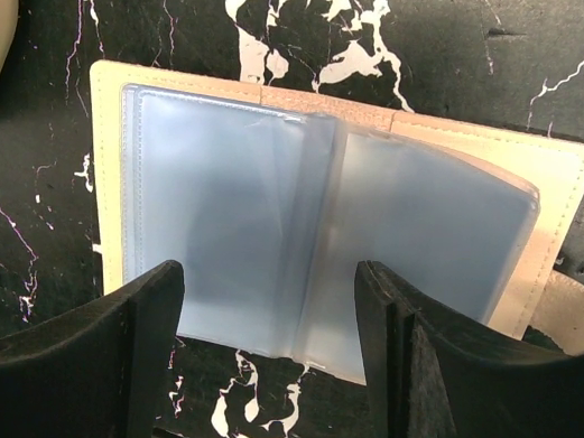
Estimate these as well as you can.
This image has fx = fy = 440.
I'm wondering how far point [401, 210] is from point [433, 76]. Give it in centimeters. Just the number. 4.1
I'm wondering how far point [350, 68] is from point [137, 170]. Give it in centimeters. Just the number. 8.4
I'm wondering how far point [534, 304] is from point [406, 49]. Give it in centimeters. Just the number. 9.3
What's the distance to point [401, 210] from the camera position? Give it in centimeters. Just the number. 14.0
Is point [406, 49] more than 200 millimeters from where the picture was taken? no
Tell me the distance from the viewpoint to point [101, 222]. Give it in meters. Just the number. 0.181
